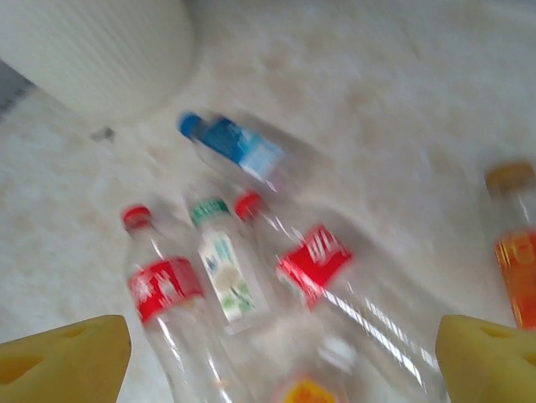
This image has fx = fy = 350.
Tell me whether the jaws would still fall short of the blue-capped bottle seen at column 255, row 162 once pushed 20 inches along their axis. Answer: No
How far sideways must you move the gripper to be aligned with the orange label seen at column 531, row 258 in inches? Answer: Right by 7.7 inches
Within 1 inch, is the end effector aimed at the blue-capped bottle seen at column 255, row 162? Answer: No
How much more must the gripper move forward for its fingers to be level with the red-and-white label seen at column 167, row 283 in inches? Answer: 7.3 inches
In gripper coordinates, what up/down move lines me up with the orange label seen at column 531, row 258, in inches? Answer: Down by 3.4 inches
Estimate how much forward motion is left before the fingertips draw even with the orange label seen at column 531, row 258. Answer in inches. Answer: 6.1 inches
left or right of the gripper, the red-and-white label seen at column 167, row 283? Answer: Left
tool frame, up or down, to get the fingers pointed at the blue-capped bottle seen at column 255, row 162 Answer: Down
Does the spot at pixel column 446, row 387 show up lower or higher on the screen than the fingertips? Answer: Lower
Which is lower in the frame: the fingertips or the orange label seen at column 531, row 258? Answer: The fingertips
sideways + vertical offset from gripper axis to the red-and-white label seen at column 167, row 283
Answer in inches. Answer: Left by 4.1 inches, down by 5.2 inches
